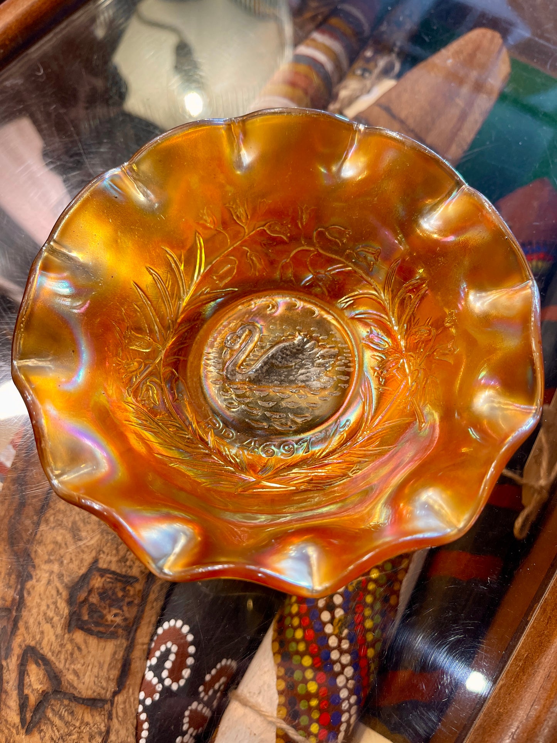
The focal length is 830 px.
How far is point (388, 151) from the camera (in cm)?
22.8
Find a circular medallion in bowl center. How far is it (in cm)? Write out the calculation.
Position in the image: (276, 366)
Edge pixels: (202, 373), (354, 358)
Span in pixels = √((354 - 202)² + (373 - 358)²) = 153 px
Real span ≈ 4.6 cm
Distance = focal length × real span / span in pixels = 830 × 4.6 / 153 = 25.0 cm
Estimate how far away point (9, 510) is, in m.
0.241
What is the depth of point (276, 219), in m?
0.247
